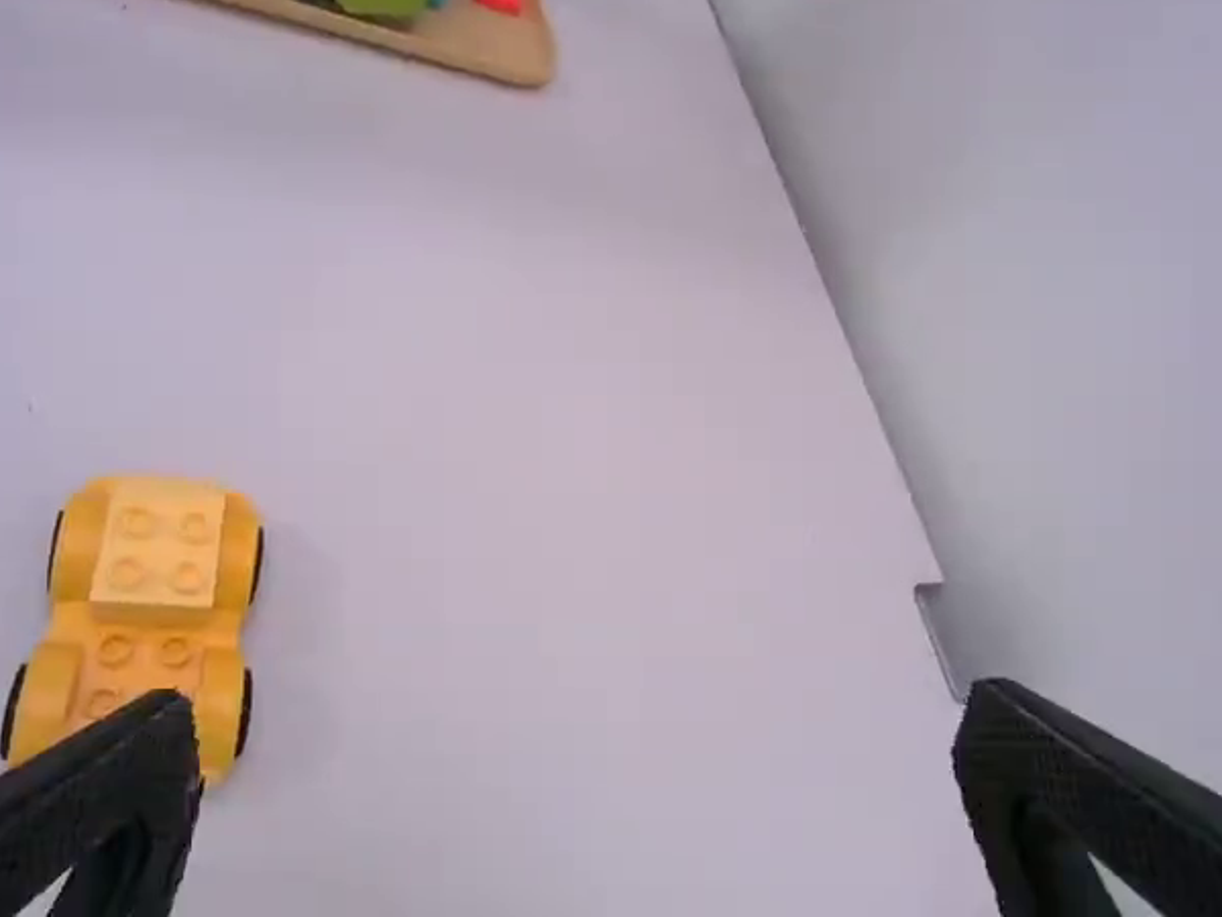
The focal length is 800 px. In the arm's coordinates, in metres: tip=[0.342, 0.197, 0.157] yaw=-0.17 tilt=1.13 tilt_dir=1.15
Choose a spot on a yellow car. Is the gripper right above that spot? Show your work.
Yellow car: at (155, 559)
Where the gripper would land: (286, 889)
Error right in the picture ≈ -0.060 m
Error up in the picture ≈ 0.078 m
Picture right, in the arm's axes = (cos(yaw), sin(yaw)) = (cos(-0.17), sin(-0.17)) = (0.986, -0.169)
Picture up, in the arm's axes = (-sin(yaw), cos(yaw)) = (0.169, 0.986)
Move = error right × picture right + error up × picture up = -0.060 × (0.986, -0.169) + 0.078 × (0.169, 0.986) = (-0.046, 0.087) m
New position = tip + move = (0.342, 0.197) + (-0.046, 0.087) = (0.296, 0.284) m
Distance to move = √((-0.046)² + 0.087²) = 0.098 m
Lined up (within 0.02 m)? 0.098 ≥ 0.02, so no
